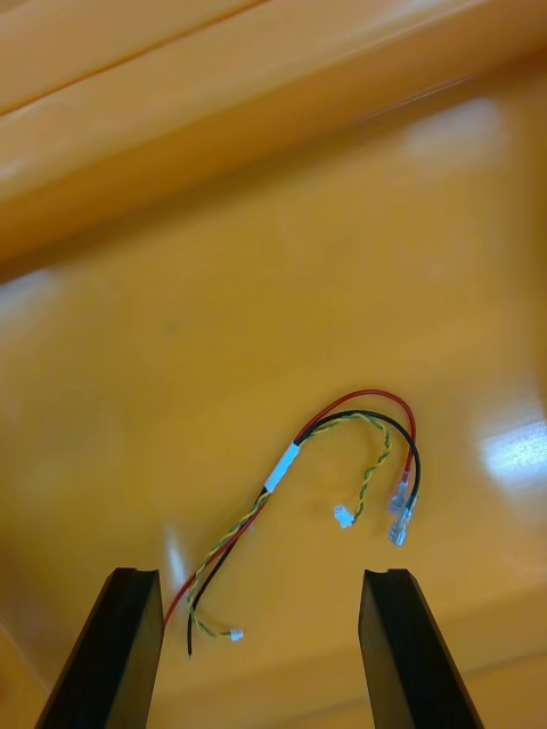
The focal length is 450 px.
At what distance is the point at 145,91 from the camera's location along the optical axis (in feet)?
0.302

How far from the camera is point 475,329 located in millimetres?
178

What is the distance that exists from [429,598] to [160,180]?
0.222m

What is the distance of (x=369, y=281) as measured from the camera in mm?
170

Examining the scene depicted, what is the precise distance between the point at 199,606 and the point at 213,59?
8.66 inches

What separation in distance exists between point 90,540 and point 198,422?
7.8 cm

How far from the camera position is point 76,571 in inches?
8.19

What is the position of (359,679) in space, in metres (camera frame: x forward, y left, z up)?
(0.235, -0.051, -0.167)

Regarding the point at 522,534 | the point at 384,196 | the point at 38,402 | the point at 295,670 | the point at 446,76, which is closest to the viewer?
the point at 446,76

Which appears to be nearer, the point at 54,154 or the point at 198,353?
the point at 54,154

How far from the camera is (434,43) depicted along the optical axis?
10.3 centimetres

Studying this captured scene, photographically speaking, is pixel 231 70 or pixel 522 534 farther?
pixel 522 534

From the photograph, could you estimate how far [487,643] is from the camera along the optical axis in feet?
0.729

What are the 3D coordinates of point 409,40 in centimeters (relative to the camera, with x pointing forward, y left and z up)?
(9.5, -3.1, 6.9)

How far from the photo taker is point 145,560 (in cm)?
20.7

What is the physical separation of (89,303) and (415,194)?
12.7 centimetres

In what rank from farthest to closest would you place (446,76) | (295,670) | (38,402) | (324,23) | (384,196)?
1. (295,670)
2. (38,402)
3. (384,196)
4. (446,76)
5. (324,23)

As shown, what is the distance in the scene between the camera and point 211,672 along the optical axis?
23.0 centimetres

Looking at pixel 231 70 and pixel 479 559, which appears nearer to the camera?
pixel 231 70

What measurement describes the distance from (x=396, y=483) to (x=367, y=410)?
0.039 metres

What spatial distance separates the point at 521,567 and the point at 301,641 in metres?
0.114

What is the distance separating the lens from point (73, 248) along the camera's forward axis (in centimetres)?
16.3

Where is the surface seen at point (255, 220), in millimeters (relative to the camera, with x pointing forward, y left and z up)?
(162, 3, 52)
